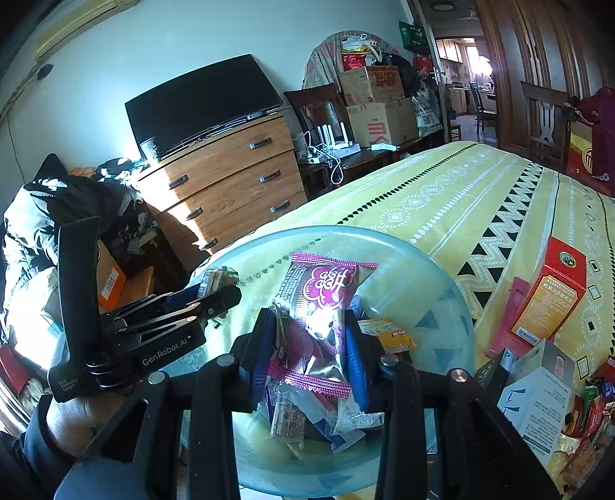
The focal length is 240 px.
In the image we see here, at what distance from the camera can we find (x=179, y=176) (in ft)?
2.946

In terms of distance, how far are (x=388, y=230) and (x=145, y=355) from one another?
0.509 metres

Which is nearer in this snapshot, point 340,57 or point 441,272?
point 441,272

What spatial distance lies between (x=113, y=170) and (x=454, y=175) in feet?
5.055

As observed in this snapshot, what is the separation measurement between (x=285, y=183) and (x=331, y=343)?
1.177m

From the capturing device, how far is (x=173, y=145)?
0.941m

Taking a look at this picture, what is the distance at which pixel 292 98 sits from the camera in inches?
51.40

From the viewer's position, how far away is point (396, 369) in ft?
0.234

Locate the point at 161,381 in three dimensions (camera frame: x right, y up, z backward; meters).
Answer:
(-0.051, -0.044, -0.063)

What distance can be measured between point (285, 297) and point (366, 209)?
20.76 inches

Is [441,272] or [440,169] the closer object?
[441,272]

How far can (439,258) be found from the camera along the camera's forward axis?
16.20 inches

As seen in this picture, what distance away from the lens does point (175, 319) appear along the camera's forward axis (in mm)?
139

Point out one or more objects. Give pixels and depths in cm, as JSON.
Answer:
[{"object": "purple-trimmed packet", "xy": [319, 319], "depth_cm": 10.8}]

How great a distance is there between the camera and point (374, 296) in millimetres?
382

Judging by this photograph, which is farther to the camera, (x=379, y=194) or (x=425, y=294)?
(x=379, y=194)

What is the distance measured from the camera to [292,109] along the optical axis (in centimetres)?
136.2

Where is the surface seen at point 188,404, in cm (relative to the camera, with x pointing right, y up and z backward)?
(-4.1, -5.1, -6.2)
